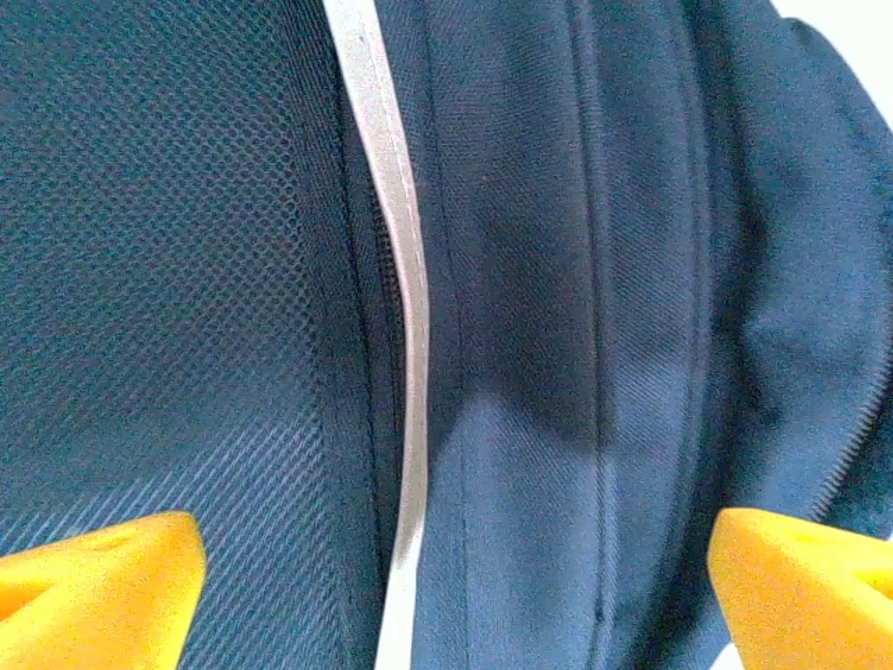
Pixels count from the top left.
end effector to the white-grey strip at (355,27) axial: 4.1 cm
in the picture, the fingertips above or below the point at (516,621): above
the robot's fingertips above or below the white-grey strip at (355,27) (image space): below
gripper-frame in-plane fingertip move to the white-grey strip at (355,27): left 1.8 cm and up 7.9 cm
